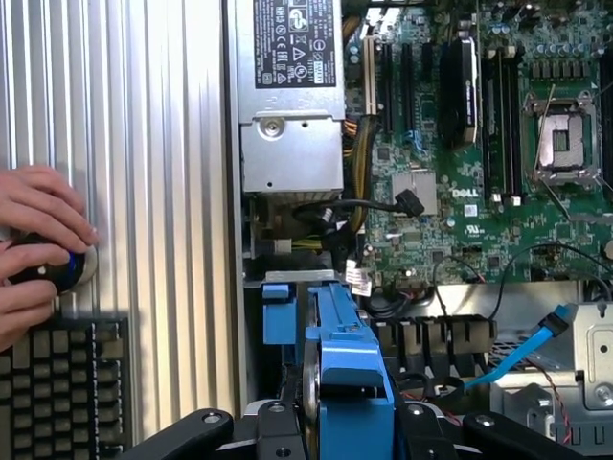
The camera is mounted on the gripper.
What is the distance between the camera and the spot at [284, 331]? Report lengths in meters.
approx. 0.245 m

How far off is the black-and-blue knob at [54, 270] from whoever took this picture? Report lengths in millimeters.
approx. 351 mm

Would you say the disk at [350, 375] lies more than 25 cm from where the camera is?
no

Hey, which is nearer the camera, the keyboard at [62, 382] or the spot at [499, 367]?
the spot at [499, 367]

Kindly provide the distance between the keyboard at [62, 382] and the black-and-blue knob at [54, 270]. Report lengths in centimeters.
approx. 11.1 cm

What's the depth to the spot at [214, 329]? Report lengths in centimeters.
approx. 40.4 cm

